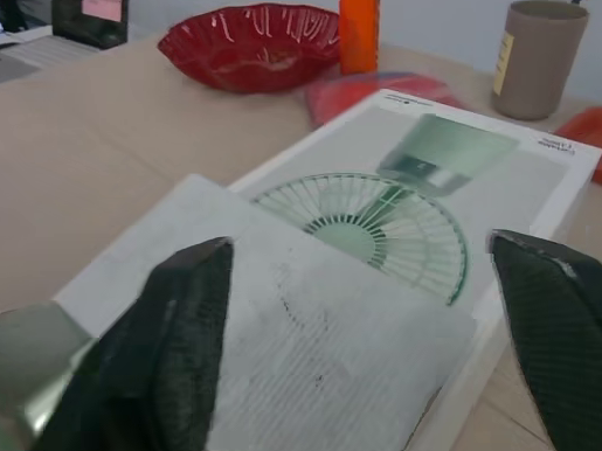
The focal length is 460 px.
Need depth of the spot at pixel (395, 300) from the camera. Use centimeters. 15.6 centimeters
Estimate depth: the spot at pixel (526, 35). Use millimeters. 392 millimeters
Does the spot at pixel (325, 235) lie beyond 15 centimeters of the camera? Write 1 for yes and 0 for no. 1
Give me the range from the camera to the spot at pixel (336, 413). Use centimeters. 13.5 centimeters
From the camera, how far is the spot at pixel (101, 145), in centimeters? 44.3 centimeters
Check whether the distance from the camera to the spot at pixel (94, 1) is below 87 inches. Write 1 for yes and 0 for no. 1
